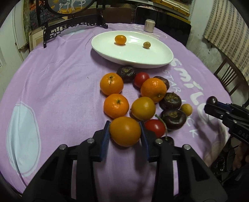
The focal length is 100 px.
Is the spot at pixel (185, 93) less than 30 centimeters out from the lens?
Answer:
yep
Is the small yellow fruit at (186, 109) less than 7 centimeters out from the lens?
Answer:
nope
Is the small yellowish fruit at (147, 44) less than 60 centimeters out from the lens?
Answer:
yep
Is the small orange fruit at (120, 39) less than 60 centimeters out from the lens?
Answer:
yep
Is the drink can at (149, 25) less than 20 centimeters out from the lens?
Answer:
nope
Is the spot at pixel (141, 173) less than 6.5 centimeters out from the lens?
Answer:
nope
